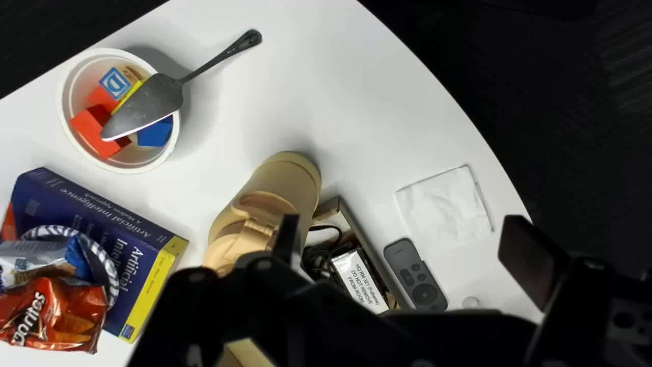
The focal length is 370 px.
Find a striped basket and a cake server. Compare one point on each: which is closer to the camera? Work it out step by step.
Striped basket: pixel (108, 264), depth ≈ 50.9 cm
Cake server: pixel (153, 99), depth ≈ 44.2 cm
Compare the depths: 44.2 < 50.9
Closer to the camera: cake server
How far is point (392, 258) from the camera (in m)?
0.555
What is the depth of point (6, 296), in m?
0.463
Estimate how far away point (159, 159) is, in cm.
47.5
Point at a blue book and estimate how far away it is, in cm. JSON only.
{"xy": [133, 244], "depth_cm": 53.4}
